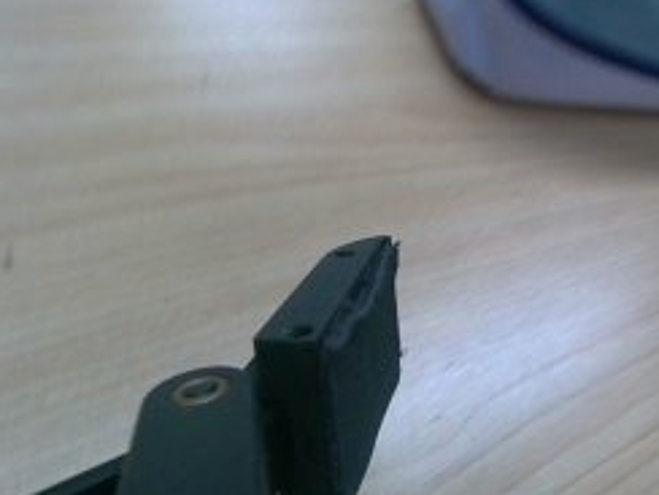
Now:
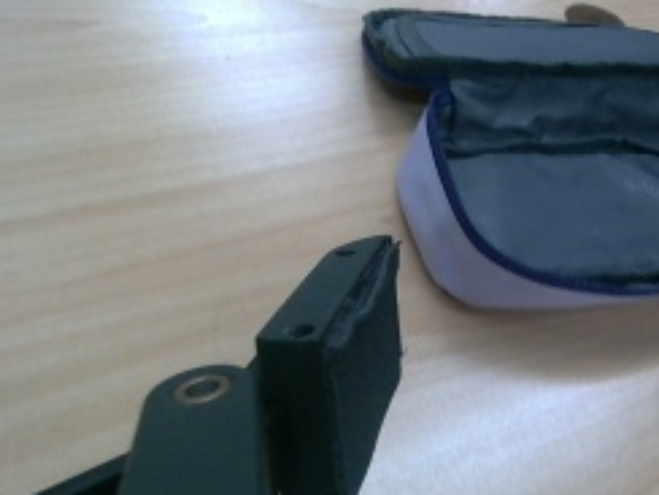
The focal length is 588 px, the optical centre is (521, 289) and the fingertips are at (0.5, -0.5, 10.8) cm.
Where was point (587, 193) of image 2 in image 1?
[624, 12]
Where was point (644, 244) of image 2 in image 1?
out of view
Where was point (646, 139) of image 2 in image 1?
out of view
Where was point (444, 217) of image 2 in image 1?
out of view
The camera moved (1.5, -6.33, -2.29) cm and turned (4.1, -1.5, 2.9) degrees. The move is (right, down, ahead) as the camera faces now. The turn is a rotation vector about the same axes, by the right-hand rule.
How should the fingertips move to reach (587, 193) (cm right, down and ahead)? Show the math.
In image 1: (624, 12)
Lens distortion: small
Corrected for the turn = (624, 12) rotated by (-4.1, 1.5, -2.9) degrees = (624, 56)
Shift in y = 56 - 193 = -137 px
Pixels from centre = 56 - 289 = -233 px
Depth = (focal length * move down - pixels from centre * move ahead) / shift = (588 * (-6.33) - (-233) * (-2.29)) / (-137) = (-3722.04 - 533.57) / (-137) = -4255.61 / (-137) = 31.1 cm
Right of the camera = (x - centre x) * depth / focal length = (587 - 521) * 31.1 / 588 = 3.5 cm
Down from the camera = (y - centre y) * depth / focal length = (193 - 289) * 31.1 / 588 = -5.1 cm
Offset = (right, down, depth) - fingertips = (3.5, -5.1, 31.1) - (0.5, -0.5, 10.8) = (3.0, -4.6, 20.3) cm
Would closing now pinch that exact spot? no
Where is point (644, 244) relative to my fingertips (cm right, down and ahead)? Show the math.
In image 1: out of view, so can't triangulate
Depth by eye ~ 28.9 cm
Right of the camera = (x - centre x) * depth / focal length = (644 - 521) * 28.9 / 588 = 6.0 cm
Down from the camera = (y - centre y) * depth / focal length = (244 - 289) * 28.9 / 588 = -2.2 cm
Offset = (right, down, depth) - fingertips = (6.0, -2.2, 28.9) - (0.5, -0.5, 10.8) = (5.5, -1.7, 18.1) cm
Would closing now pinch that exact spot? no
